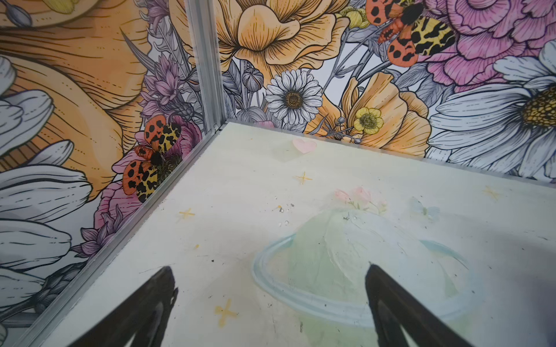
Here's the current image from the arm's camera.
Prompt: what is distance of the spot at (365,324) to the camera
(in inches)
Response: about 8.0 in

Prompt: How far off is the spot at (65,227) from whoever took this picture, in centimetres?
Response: about 24.2 cm

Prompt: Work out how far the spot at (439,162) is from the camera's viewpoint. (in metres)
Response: about 0.415 m

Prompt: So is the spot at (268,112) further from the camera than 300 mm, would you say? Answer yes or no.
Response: yes

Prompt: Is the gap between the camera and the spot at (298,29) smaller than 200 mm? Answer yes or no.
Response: no

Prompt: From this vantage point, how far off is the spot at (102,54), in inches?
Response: about 9.6 in

